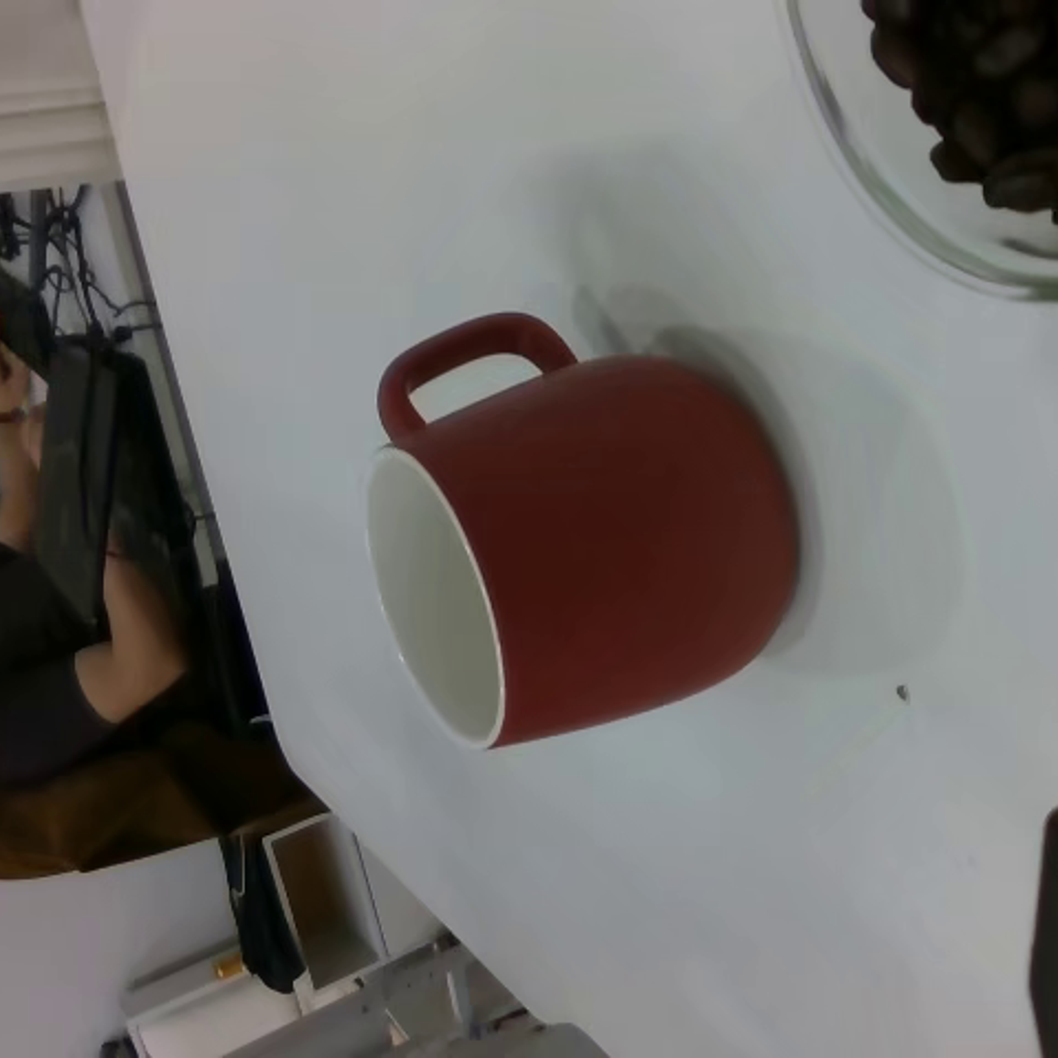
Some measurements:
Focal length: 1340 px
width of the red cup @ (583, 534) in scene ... 11 centimetres.
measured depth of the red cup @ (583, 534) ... 31 centimetres.
